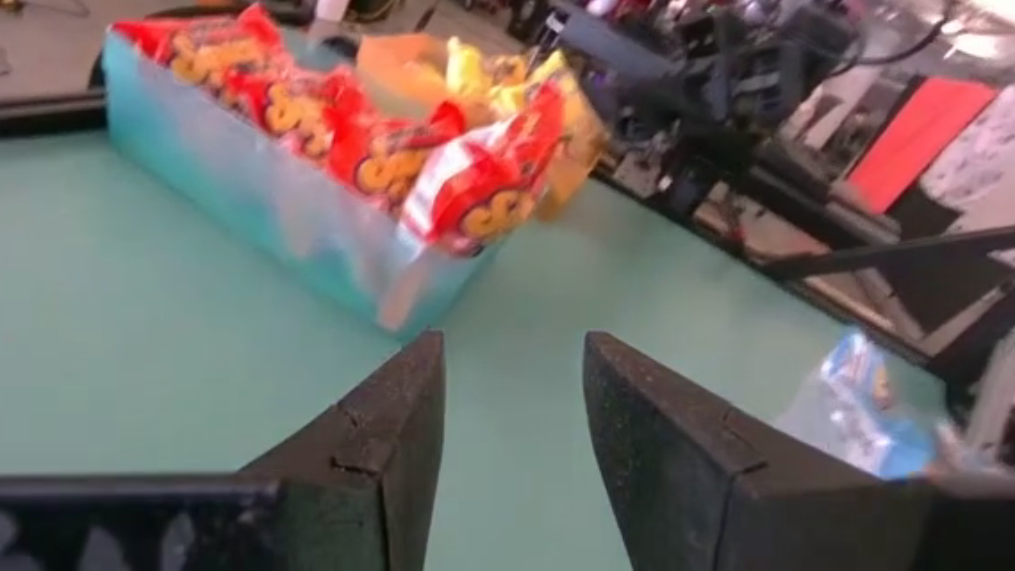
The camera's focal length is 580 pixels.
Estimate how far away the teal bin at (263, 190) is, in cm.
35.1
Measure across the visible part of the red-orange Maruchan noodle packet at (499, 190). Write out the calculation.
Physical size ≈ 5.6 cm
Edges: (466, 134), (520, 224)
Size in pixels = √((520 − 466)² + (224 − 134)²) = 105 px
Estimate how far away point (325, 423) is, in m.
0.069
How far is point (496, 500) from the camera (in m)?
0.271
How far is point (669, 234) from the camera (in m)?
0.697
